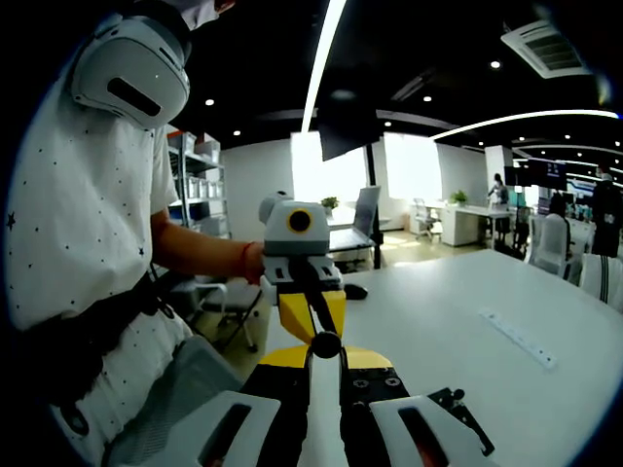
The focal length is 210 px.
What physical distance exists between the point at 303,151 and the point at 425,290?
445.5cm

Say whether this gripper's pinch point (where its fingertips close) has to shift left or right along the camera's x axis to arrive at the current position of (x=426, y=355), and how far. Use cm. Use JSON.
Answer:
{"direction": "right", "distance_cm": 22.4}

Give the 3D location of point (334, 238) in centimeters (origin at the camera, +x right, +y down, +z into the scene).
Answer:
(6.9, -5.1, 100.5)

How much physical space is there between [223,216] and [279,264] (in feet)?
10.450

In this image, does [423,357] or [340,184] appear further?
[340,184]

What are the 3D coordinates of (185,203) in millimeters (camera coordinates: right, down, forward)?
(-1328, -449, 1689)

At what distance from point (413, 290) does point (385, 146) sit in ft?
16.162

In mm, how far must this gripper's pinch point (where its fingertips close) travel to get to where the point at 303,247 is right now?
135

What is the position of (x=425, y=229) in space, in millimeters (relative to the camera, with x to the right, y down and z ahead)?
(2421, -464, 4290)

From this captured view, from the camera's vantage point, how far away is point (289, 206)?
0.230 m

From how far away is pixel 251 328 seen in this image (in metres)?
1.703

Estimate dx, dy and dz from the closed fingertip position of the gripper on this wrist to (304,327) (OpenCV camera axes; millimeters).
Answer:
(-17, 1, 33)

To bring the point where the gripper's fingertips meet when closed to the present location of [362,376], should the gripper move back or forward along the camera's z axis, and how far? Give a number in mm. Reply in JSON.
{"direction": "back", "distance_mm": 49}

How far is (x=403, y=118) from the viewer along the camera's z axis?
146.31 inches

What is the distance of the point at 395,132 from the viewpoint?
446.9 cm

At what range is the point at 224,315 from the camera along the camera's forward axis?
1751 mm

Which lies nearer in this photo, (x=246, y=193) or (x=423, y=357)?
(x=423, y=357)

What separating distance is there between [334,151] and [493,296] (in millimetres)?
1005

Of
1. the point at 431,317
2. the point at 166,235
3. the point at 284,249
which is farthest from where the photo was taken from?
the point at 431,317

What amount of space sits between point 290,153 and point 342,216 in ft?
7.698

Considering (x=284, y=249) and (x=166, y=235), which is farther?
(x=166, y=235)

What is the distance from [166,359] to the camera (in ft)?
0.631

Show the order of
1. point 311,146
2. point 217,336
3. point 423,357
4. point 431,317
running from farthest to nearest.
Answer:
point 311,146, point 217,336, point 431,317, point 423,357

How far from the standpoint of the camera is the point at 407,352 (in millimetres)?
381

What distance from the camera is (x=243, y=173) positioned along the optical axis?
4297mm

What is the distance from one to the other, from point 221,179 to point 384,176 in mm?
3699

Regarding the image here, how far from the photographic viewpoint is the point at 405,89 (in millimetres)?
2779
